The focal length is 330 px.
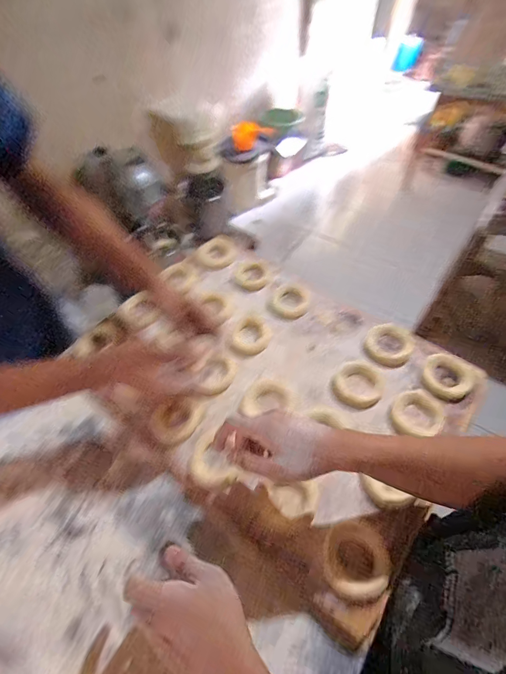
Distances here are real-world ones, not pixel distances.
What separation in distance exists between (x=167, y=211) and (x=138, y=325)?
4.418 feet

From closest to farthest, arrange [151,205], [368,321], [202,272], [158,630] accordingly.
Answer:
[158,630], [368,321], [202,272], [151,205]

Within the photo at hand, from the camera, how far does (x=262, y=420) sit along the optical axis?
0.37 meters

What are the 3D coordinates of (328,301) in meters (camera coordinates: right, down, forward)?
(0.145, -0.068, 0.641)

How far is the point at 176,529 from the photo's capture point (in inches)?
17.75

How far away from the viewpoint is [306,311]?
0.63 meters

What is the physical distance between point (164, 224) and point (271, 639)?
1.68 metres

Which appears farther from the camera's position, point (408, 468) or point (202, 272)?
point (202, 272)

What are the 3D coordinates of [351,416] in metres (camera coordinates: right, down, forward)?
(0.153, 0.123, 0.512)

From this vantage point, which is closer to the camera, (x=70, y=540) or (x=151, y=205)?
(x=70, y=540)

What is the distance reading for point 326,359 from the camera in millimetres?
579

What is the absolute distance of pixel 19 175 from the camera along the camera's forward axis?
0.54 m

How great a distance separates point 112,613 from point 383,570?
1.081 ft

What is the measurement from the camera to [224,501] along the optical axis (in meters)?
0.46

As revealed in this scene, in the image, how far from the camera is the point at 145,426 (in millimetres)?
513

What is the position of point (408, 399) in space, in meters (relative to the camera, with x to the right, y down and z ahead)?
(0.246, 0.100, 0.523)

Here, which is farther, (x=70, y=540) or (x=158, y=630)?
(x=70, y=540)

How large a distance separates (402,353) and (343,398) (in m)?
0.14

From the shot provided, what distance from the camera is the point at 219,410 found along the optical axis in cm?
52.0

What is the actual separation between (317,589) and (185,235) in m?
1.89

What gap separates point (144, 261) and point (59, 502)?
437 mm

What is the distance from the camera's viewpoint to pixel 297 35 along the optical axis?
6.629 ft

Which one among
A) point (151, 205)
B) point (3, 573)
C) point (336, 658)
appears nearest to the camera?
point (336, 658)
